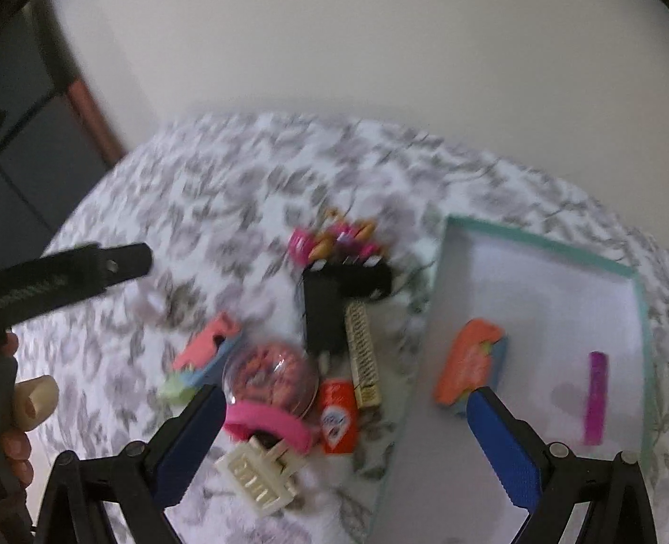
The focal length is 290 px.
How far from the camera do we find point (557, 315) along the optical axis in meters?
0.199

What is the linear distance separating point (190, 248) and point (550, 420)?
0.396 m

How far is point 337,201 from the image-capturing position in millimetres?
311

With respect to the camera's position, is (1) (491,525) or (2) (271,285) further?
(2) (271,285)

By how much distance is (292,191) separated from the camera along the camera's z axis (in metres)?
0.338

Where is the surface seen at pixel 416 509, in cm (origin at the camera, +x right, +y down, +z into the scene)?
(5.4, 15.8, 14.2)

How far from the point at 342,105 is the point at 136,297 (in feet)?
1.362

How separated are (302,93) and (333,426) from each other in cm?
51.3

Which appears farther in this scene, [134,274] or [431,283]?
[431,283]

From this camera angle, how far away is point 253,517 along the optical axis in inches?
5.98

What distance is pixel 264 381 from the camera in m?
0.191

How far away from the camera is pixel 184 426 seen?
73 millimetres

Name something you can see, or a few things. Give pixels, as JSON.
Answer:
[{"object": "black bar", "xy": [61, 276]}]

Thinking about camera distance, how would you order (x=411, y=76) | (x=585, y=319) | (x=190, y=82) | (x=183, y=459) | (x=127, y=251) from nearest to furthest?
(x=183, y=459) → (x=127, y=251) → (x=585, y=319) → (x=411, y=76) → (x=190, y=82)

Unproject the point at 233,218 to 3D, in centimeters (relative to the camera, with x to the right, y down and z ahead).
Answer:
(-12.0, -6.5, 32.9)

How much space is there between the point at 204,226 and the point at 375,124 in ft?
0.929

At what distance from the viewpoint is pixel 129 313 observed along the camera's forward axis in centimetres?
27.9

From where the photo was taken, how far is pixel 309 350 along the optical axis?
0.622 ft
